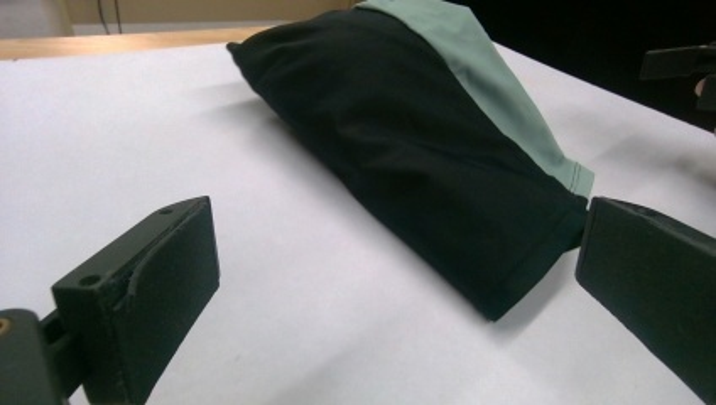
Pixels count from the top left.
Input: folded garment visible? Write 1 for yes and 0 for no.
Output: 1
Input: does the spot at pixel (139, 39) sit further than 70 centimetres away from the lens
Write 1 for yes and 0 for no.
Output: 0
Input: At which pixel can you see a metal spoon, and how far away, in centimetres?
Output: can't see any metal spoon
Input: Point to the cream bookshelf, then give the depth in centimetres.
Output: no cream bookshelf in this image
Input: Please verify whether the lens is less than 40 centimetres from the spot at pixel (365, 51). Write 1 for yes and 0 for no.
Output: 1
